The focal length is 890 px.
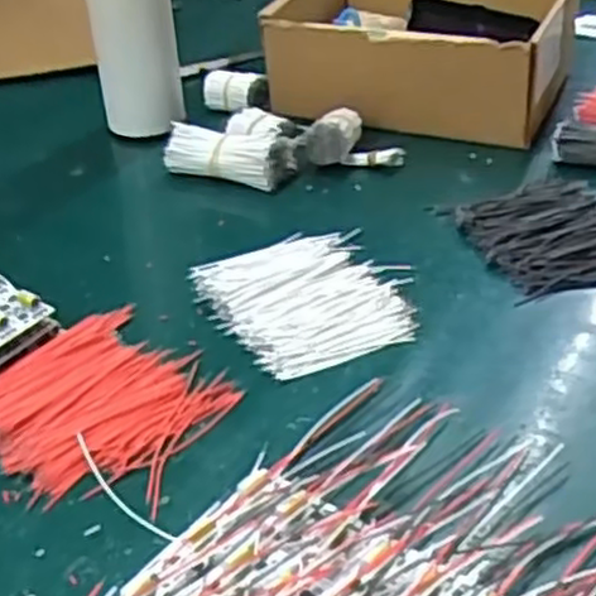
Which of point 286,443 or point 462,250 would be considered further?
point 462,250

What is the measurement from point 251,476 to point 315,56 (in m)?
0.403

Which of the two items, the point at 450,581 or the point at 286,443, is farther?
the point at 286,443

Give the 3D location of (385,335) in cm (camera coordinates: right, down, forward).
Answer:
(4.8, 2.0, 49.7)

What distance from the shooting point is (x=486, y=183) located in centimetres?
62.6

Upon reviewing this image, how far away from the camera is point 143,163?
0.724 meters

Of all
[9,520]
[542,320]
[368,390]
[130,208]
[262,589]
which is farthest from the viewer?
[130,208]

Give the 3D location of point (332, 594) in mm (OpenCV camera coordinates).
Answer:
(13, 116, 354)

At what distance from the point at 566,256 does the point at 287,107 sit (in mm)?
304

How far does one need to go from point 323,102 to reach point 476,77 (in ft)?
0.445

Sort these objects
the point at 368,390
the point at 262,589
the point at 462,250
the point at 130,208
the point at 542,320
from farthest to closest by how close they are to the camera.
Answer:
the point at 130,208
the point at 462,250
the point at 542,320
the point at 368,390
the point at 262,589

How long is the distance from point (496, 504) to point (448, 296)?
0.162 meters

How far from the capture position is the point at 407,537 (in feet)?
1.223

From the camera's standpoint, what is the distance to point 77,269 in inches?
22.79

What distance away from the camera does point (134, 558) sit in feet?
1.249

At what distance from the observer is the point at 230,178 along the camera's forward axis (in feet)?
2.178

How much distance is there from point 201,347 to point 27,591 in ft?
0.565

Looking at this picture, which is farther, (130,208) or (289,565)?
(130,208)

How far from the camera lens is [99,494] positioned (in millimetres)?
411

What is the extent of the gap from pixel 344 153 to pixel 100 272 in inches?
8.11

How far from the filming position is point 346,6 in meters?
0.806

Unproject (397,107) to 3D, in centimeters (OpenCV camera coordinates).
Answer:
(7.7, -14.9, 69.7)

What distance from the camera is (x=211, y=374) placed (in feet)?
1.573
